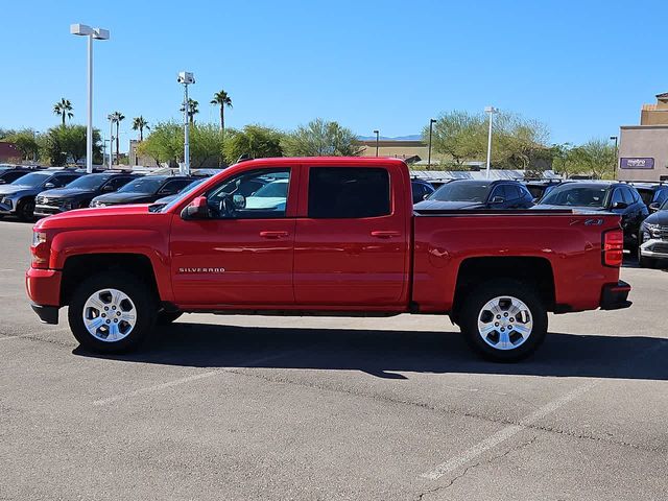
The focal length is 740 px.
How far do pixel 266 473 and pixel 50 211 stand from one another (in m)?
20.0

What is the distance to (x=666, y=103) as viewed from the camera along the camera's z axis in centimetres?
7975

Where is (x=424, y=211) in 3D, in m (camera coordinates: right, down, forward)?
(0.91, -0.40, 7.51)

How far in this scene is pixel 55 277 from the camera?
7.15 meters

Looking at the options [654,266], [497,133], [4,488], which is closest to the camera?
[4,488]

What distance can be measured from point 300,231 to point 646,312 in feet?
17.6

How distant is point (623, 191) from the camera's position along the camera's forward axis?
16703 millimetres

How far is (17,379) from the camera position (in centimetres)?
636

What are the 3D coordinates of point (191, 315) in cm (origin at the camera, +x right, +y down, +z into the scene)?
(-182, 83, 951)

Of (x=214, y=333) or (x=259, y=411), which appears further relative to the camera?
(x=214, y=333)

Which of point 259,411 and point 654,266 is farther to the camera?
point 654,266

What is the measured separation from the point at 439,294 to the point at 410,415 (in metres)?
1.73

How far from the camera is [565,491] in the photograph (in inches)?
167

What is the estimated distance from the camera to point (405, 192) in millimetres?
7086

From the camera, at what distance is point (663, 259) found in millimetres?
13672

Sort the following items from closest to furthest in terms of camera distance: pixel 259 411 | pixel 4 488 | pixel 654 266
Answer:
1. pixel 4 488
2. pixel 259 411
3. pixel 654 266

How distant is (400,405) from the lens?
227 inches

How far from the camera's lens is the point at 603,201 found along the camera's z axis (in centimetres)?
1612

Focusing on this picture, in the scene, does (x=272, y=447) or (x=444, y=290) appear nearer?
(x=272, y=447)

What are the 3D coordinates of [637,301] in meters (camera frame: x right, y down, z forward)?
(4.36, 0.73, 10.69)

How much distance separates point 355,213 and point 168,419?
267 centimetres

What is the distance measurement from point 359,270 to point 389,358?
982mm

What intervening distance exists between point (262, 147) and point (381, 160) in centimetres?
7117
